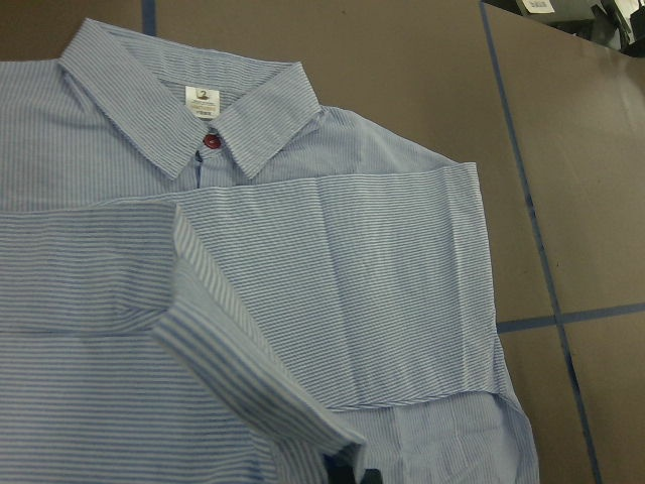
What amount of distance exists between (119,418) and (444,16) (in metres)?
0.528

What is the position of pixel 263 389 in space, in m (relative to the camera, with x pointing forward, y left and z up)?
(0.158, 0.020, -0.049)

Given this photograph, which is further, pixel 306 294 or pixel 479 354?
pixel 479 354

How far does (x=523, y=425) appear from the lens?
0.396 metres

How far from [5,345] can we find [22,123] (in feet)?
0.442

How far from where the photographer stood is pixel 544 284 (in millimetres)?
490

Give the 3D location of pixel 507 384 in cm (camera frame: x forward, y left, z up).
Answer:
(40.4, -15.9, -12.1)

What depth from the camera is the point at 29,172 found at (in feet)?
0.920

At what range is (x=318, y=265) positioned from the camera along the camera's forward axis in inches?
14.15

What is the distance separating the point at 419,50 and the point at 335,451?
454mm

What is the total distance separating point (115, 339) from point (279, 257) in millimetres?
123

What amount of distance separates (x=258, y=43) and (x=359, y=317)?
0.245 m

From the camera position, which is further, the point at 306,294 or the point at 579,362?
the point at 579,362

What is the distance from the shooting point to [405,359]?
0.371 metres

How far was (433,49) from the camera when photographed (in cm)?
51.7

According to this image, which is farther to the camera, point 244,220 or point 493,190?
point 493,190

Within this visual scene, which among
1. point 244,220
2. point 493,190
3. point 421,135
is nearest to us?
point 244,220

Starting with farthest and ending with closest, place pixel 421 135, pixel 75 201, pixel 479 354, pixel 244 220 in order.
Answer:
pixel 421 135 → pixel 479 354 → pixel 244 220 → pixel 75 201

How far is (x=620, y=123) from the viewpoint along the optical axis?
0.687m

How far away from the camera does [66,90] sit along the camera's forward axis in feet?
0.999

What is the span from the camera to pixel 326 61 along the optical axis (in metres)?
0.432

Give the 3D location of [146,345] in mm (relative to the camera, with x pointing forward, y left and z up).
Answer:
(278, 104, -60)

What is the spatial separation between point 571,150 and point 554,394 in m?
0.317
